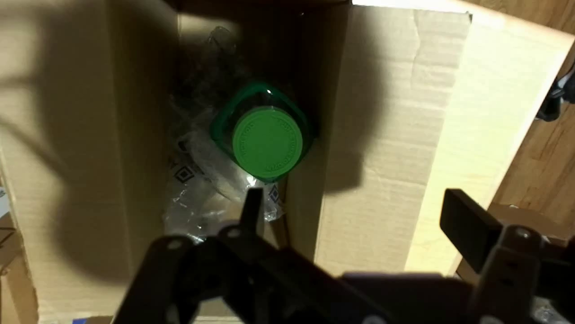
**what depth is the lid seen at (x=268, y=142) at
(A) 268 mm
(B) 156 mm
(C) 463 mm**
A

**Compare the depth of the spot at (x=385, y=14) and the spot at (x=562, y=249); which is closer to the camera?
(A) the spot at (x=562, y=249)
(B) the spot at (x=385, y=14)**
A

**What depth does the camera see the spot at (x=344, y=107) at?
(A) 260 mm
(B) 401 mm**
A

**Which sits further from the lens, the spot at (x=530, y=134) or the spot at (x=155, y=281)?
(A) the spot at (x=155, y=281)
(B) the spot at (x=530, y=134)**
B

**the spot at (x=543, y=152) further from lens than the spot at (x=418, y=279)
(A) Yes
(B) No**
A

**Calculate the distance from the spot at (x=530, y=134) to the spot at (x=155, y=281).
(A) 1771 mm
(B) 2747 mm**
A

